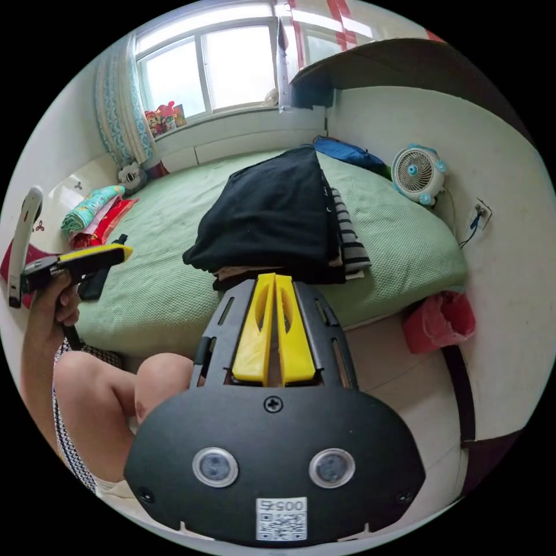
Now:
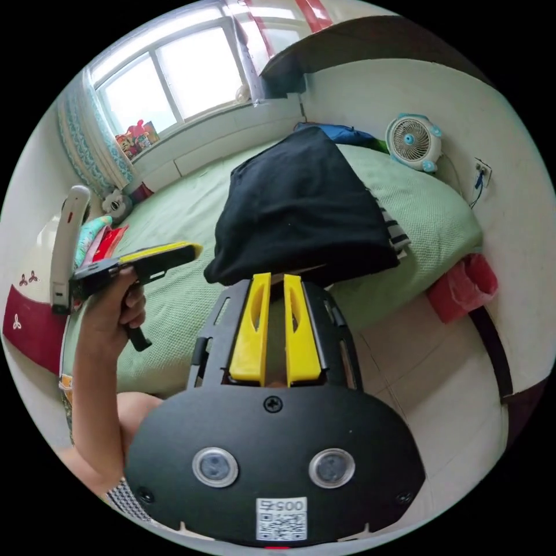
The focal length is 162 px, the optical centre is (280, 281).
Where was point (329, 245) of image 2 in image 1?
[273, 252]
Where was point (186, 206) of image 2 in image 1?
[192, 194]
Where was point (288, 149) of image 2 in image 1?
[278, 165]
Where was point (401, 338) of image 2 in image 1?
[364, 359]
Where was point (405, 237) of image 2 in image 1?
[365, 260]
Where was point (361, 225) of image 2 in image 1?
[307, 240]
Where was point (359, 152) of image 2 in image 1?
[363, 175]
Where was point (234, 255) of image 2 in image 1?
[205, 246]
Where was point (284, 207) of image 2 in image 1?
[251, 216]
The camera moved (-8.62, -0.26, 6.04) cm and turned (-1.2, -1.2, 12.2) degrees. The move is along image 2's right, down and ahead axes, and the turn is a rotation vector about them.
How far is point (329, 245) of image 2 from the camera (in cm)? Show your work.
Same point in image 1: (273, 252)
Lens distortion: small
Corrected for the turn = (273, 252) rotated by (1.2, 1.2, -12.2) degrees = (270, 250)
Parallax in x = 270 - 329 = -59 px
Pixels from centre = 270 - 280 = -10 px
Depth = (focal length × move right - pixels from centre × move ahead) / parallax = (162 × (-8.62) - (-10) × 6.04) / (-59) = (-1396.44 - (-60.4)) / (-59) = -1336.04 / (-59) = 22.6 cm
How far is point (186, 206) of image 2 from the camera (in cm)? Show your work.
Same point in image 1: (192, 194)
Lens distortion: too large to triangulate
Depth ≈ 71.4 cm
